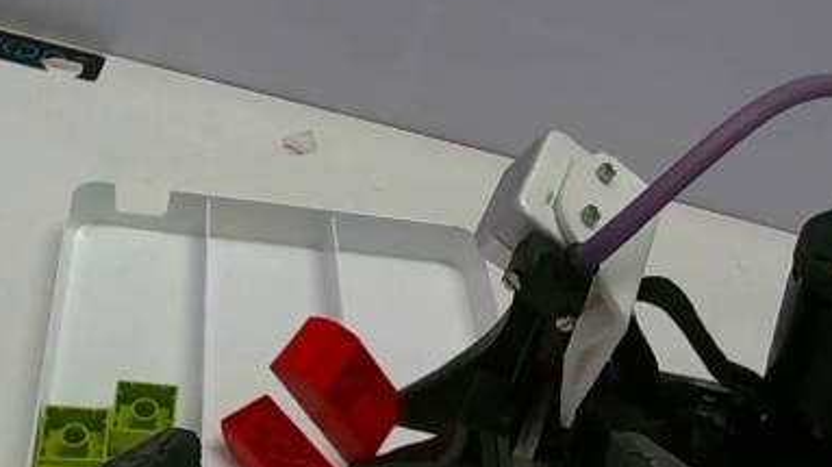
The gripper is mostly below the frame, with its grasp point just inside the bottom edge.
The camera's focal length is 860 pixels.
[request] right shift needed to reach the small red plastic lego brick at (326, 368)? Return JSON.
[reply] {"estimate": false}
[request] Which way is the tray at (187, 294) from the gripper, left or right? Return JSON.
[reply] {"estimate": "left"}
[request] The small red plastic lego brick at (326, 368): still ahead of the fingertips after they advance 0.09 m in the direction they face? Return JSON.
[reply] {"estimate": true}
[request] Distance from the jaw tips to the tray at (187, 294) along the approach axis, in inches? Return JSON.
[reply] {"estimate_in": 11.0}
